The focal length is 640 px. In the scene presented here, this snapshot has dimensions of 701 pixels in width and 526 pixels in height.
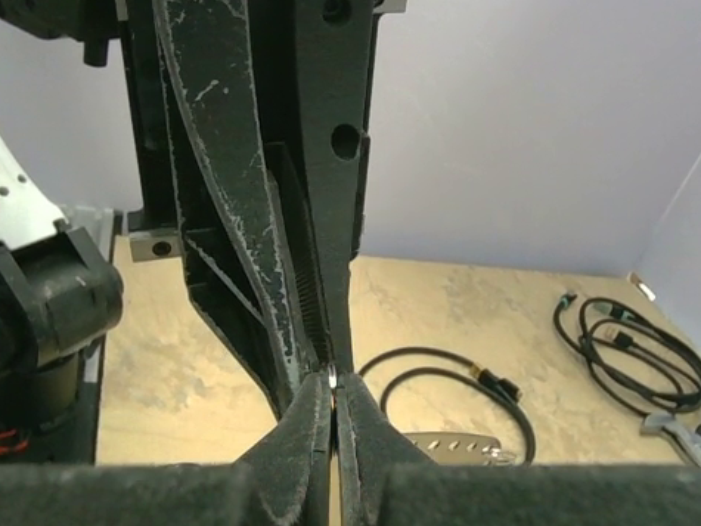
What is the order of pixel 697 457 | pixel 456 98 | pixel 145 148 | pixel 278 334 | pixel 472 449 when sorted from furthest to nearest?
pixel 456 98 → pixel 697 457 → pixel 472 449 → pixel 145 148 → pixel 278 334

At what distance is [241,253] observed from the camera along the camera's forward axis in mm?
158

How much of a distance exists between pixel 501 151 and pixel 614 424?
341 mm

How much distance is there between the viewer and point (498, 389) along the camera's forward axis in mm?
627

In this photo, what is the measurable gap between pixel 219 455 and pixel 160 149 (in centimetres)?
35.5

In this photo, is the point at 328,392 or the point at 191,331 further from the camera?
the point at 191,331

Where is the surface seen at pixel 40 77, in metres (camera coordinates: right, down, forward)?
(-0.303, -0.181, 0.617)

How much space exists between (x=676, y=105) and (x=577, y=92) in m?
0.154

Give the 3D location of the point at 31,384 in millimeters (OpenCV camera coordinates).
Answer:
(-212, 81, 423)

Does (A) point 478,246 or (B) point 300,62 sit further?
(A) point 478,246

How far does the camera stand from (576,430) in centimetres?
62.1

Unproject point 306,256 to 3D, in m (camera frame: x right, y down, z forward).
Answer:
(-0.011, -0.002, 0.163)

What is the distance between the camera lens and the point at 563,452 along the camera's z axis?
59.2cm

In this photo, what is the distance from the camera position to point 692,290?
0.866m

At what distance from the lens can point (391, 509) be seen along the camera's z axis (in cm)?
3.9

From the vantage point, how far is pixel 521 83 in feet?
2.435

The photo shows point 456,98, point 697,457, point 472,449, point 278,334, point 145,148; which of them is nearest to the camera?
point 278,334

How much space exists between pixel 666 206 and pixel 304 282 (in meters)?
0.885

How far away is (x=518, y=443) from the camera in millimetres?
583

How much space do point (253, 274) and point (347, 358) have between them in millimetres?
31

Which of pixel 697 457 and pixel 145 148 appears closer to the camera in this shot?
pixel 145 148

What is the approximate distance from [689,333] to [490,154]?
370mm

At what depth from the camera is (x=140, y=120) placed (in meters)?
0.181
